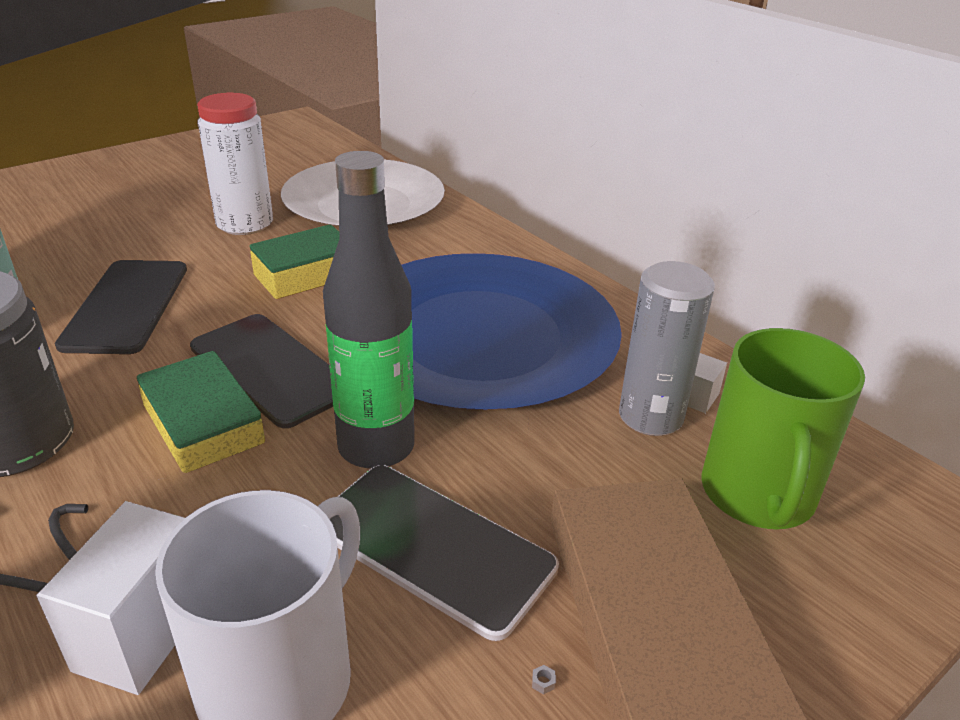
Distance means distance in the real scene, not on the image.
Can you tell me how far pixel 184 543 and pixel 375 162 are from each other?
246 mm

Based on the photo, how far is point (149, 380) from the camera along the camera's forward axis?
0.644 m

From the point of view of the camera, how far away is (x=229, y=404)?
0.623 meters

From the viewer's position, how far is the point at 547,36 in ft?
3.282

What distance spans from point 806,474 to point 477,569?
0.703 ft

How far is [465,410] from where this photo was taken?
67.4cm

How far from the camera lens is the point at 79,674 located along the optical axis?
0.467m

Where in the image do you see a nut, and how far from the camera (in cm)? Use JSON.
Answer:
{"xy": [543, 673], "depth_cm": 47.5}

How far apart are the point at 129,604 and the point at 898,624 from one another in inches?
18.02

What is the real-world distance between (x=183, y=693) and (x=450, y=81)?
3.093 ft

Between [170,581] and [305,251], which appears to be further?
[305,251]

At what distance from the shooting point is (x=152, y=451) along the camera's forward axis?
24.50 inches

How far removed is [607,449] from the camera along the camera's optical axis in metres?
0.640

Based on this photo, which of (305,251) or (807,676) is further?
(305,251)

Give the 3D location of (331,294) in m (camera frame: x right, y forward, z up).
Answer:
(-0.098, 0.540, 0.043)

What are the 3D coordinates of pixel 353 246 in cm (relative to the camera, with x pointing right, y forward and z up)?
(-8.1, 52.2, 7.2)

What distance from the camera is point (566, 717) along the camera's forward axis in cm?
45.7

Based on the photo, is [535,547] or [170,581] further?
[535,547]
